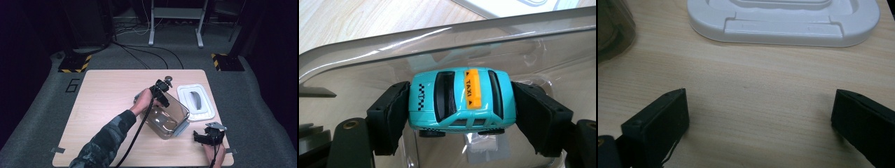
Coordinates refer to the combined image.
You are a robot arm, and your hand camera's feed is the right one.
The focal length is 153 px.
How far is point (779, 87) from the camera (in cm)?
10.9
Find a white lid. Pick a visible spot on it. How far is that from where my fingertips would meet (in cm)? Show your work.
Where the fingertips would meet: at (758, 92), depth ≈ 11.2 cm
White lid: at (784, 21), depth ≈ 13.1 cm
Ahead = object depth - fingertip depth = 13.1 - 11.2 = 1.9 cm
Right of the fingertips ≈ 2.4 cm
Down from the fingertips ≈ -6.0 cm
Distance = √(ahead² + right² + down²) = √(1.9² + 2.4² + (-6.0)²) = 6.7 cm
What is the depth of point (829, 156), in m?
0.088
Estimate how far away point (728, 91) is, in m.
0.107
